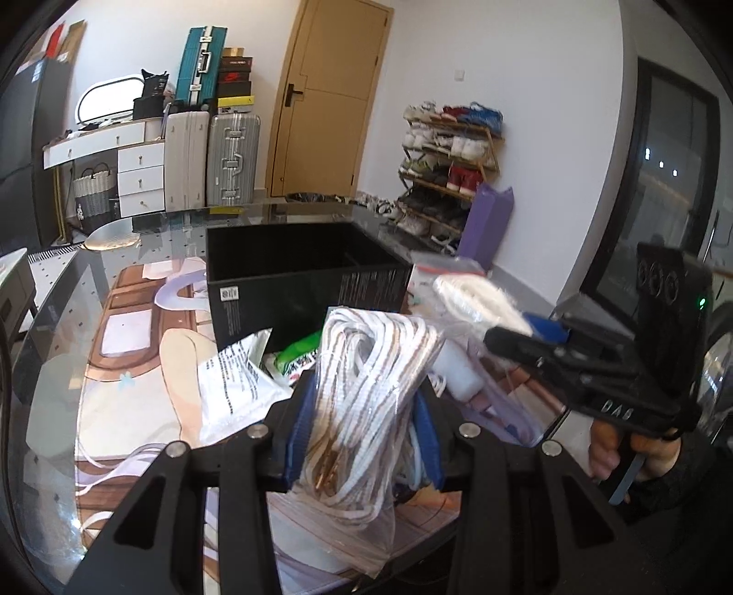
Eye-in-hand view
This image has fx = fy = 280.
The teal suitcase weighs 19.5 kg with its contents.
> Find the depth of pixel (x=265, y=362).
approx. 216 millimetres
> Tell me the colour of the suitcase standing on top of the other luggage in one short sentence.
The suitcase on top is teal.
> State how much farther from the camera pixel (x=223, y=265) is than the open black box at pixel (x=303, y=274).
approx. 70 millimetres
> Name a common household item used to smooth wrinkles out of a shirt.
A clothes iron
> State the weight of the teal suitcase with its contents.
19.5 kg
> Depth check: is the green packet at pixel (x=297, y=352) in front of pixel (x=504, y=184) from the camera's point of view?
yep
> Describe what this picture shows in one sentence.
A gripper holds a bundle of white cord in clear plastic over a glass table with an open black box and some packets, while a second gripper is held at the right and luggage, a door and a shoe rack stand in the background.
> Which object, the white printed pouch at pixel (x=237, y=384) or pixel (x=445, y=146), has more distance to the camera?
pixel (x=445, y=146)
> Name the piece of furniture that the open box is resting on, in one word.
Table
